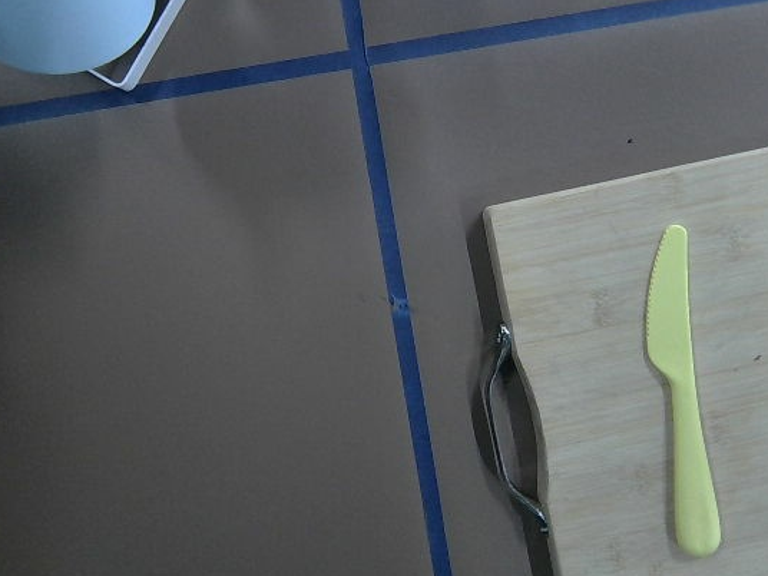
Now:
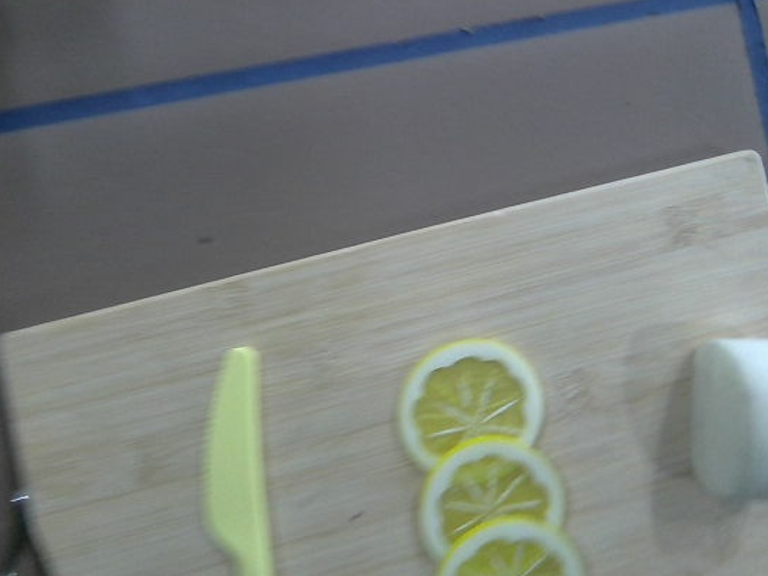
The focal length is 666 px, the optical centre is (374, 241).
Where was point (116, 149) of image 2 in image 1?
[568, 65]
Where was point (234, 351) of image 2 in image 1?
[671, 227]
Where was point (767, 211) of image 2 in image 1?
out of view
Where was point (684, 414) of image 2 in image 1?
out of view
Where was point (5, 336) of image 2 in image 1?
[494, 207]
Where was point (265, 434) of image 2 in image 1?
[691, 292]
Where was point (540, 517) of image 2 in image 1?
out of view
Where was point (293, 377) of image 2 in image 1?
[713, 249]
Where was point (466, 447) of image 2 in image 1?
out of view
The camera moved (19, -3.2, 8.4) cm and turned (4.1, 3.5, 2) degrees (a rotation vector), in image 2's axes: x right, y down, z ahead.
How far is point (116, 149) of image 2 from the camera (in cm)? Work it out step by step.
Match in image 1: (568, 65)
Lens distortion: small
With the camera's turn undone = (568, 65) rotated by (-4.1, -3.5, -2) degrees = (517, 112)
Shift in x = 517 - 116 = 401 px
Pixels from centre = 517 - 374 = 143 px
Depth = (focal length · move right - pixels from centre · move ahead) / shift = (666 · 19 - 143 · 8.4) / 401 = (12654 - 1201.2) / 401 = 11452.8 / 401 = 28.6 cm
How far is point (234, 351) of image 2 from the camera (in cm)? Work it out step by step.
Match in image 1: (671, 227)
Lens distortion: small
With the camera's turn undone = (671, 227) rotated by (-4.1, -3.5, -2) degrees = (624, 265)
Shift in x = 624 - 234 = 390 px
Pixels from centre = 624 - 374 = 250 px
Depth = (focal length · move right - pixels from centre · move ahead) / shift = (666 · 19 - 250 · 8.4) / 390 = (12654 - 2100) / 390 = 10554 / 390 = 27.1 cm
